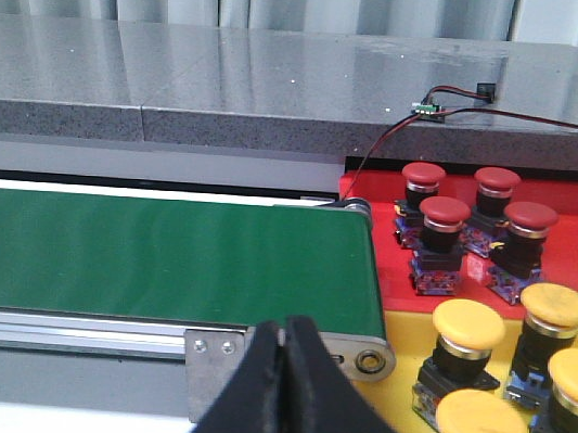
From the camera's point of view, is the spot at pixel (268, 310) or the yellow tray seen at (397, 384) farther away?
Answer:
That would be the yellow tray seen at (397, 384).
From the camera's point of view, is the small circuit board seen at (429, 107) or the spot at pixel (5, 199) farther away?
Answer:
That would be the small circuit board seen at (429, 107).
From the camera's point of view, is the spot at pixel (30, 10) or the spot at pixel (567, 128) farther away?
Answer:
That would be the spot at pixel (30, 10).
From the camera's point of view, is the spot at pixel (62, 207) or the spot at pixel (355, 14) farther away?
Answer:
That would be the spot at pixel (355, 14).
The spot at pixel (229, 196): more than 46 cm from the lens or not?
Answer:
yes
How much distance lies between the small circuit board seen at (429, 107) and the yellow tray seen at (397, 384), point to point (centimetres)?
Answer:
Close to 30.7 cm.
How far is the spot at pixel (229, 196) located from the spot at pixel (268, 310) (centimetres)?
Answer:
Just about 30.8 cm.
